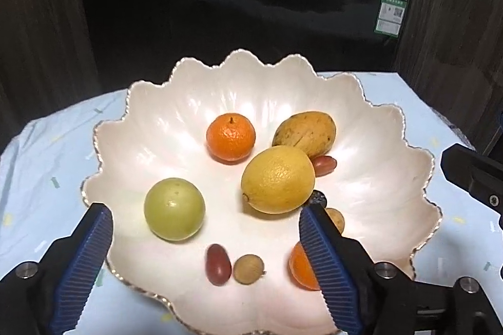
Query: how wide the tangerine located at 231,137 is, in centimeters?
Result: It's about 4.7 centimeters across.
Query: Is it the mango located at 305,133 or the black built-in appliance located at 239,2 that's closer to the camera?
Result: That's the mango.
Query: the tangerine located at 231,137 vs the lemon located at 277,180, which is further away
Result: The more distant is the tangerine.
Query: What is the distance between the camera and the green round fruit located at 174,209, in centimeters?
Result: 22.0 centimeters or so.
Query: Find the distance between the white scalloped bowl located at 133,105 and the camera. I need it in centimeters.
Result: About 28.5 centimeters from the camera.
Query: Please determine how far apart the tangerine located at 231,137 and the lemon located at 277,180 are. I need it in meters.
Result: Best guess: 0.070 meters.
